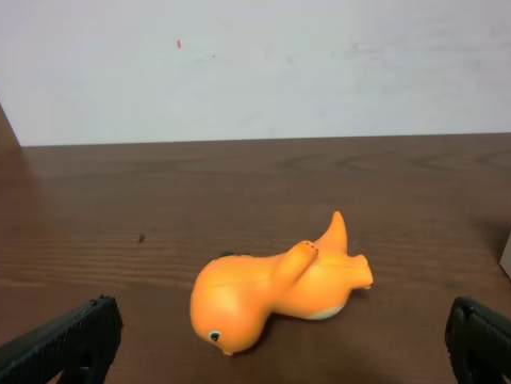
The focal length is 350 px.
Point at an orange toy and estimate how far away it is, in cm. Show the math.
Position in the image: (298, 283)
Opposite edges: (191, 319), (351, 257)
Apparent size = sqrt((351 - 191)^2 + (319 - 257)^2) = 172 px
Actual size: about 12.8 cm
Depth = focal length * actual size / apparent size = 350 * 12.8 / 172 = 26.0 cm
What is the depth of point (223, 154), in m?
0.574
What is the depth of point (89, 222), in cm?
42.9
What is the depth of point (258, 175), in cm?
50.7
